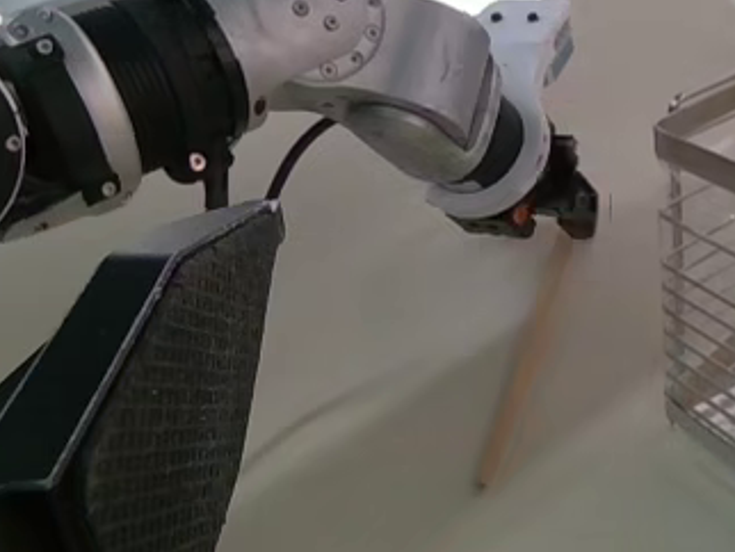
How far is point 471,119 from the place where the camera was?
13.77 inches

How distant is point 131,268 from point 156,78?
0.710 feet

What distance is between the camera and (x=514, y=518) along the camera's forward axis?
0.339m

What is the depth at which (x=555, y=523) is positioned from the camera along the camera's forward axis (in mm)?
334

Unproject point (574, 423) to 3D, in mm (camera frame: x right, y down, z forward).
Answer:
(85, 60, 371)

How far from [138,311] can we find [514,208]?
1.117ft

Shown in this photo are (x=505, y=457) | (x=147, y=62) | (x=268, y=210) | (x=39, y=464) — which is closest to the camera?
(x=39, y=464)

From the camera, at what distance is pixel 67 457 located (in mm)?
62

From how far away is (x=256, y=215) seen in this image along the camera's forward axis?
9.8 cm

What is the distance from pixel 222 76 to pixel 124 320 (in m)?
0.235

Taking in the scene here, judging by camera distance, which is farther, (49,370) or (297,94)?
(297,94)

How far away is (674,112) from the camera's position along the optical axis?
0.283 metres

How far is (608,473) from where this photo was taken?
1.140ft

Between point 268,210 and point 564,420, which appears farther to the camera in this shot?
point 564,420

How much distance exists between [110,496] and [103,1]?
251 millimetres

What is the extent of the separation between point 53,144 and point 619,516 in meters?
0.231

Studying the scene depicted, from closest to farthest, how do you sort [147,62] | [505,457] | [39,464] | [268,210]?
[39,464]
[268,210]
[147,62]
[505,457]

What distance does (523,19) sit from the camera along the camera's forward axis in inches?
16.50

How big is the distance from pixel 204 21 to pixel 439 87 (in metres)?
0.094

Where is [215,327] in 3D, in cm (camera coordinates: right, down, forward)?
(-1.3, 0.4, 8.4)

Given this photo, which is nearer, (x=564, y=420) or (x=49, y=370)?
(x=49, y=370)

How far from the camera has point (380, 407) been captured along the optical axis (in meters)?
0.401

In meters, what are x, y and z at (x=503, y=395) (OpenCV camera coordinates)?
(0.059, 0.051, 0.391)
